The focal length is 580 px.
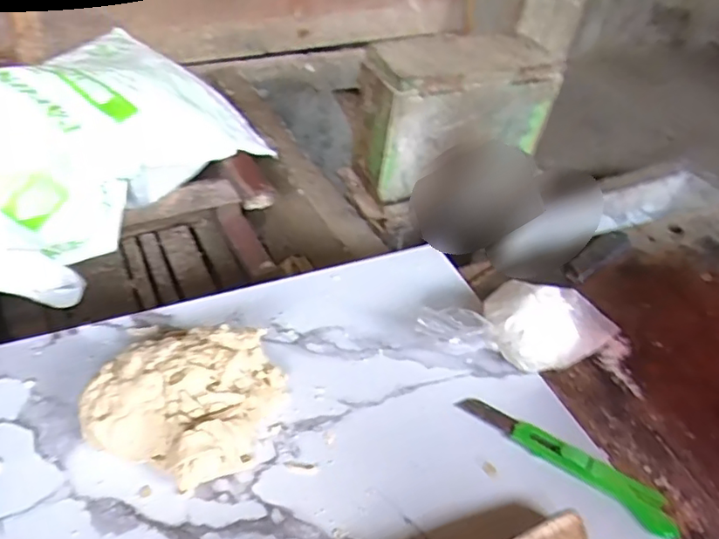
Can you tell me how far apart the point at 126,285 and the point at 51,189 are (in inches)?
10.49

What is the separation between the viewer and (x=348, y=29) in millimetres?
1672

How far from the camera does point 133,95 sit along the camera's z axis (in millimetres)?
953

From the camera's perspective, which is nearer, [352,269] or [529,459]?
[529,459]

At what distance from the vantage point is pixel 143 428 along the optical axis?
450 mm

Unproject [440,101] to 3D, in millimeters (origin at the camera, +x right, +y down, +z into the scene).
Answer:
(133, -276, 948)

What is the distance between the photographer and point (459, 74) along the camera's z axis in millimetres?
906

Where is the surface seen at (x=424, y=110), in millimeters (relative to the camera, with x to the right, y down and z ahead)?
(107, -262, 951)

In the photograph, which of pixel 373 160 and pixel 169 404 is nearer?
pixel 169 404

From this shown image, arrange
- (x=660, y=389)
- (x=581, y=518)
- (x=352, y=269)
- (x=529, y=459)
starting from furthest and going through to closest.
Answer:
(x=352, y=269)
(x=660, y=389)
(x=529, y=459)
(x=581, y=518)

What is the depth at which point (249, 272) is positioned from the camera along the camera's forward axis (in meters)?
1.133

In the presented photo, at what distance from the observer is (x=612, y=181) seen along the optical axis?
6.859 feet

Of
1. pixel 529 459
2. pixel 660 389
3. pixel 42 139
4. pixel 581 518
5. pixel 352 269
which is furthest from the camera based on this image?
pixel 42 139

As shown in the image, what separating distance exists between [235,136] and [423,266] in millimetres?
573

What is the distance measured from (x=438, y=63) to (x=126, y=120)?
20.11 inches

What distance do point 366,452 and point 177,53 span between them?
1348mm

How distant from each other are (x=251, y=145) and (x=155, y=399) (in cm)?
74.7

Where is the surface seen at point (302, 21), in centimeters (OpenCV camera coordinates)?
(-16.0, -69.3, 161.2)

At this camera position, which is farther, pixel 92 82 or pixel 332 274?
pixel 92 82

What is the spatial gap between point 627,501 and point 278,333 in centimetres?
34.3

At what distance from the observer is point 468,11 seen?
1816 millimetres

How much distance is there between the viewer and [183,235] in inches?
49.16

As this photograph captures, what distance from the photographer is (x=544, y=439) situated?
1.673 ft
